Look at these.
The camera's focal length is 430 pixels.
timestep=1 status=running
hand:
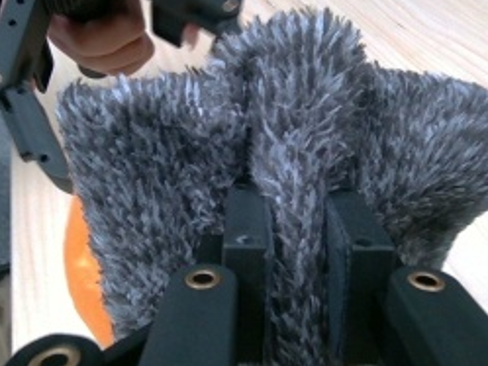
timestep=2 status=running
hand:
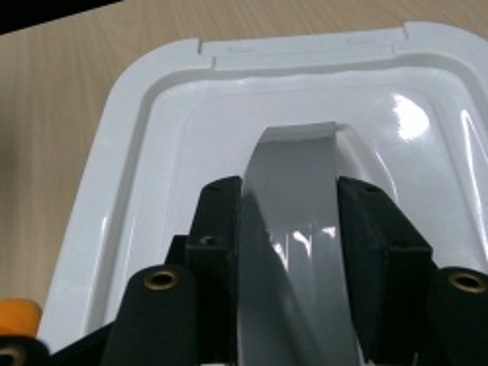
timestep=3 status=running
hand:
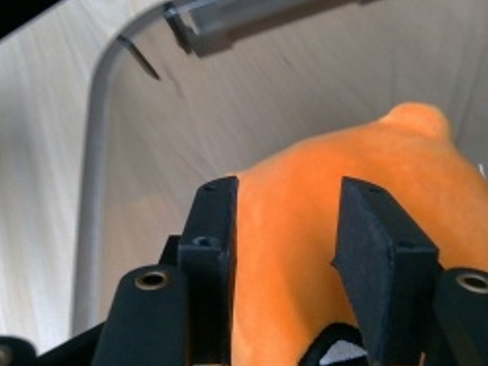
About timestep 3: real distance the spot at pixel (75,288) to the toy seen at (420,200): 23.7 cm.
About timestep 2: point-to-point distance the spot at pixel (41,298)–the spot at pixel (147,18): 28.9 cm.
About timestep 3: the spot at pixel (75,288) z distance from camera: 28.6 cm.
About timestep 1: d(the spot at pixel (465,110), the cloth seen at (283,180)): 4.3 cm.
